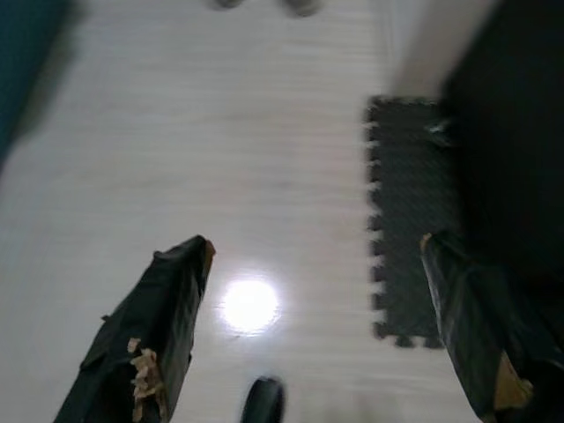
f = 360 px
Depth of point (506, 404) from the viewer? [millimeters] 65mm.
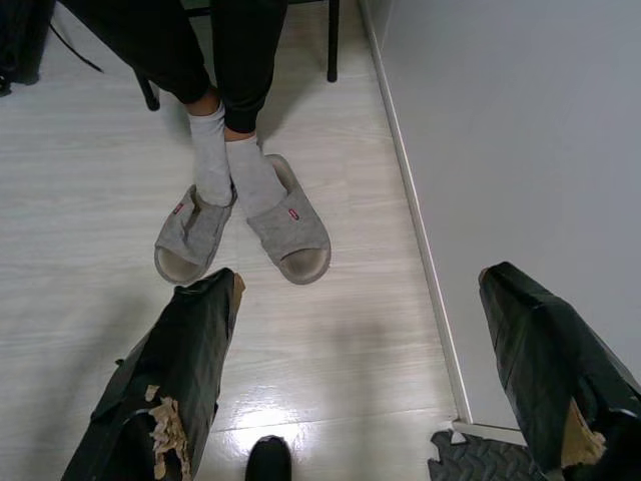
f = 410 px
Depth of the white wall at (521, 129) from the viewer? [millimeters] 423mm.
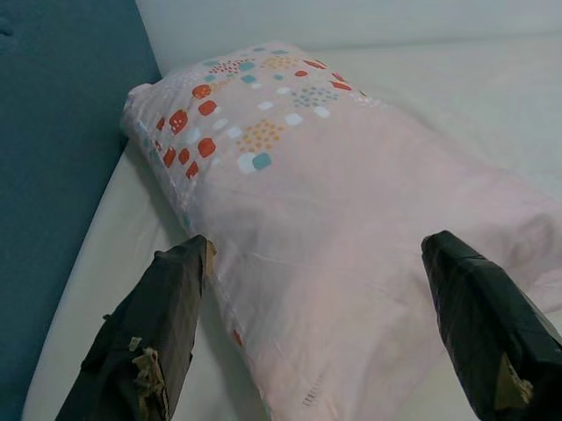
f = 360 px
Depth of the pillow at (335, 176) from the viewer? [millimeters] 353mm.
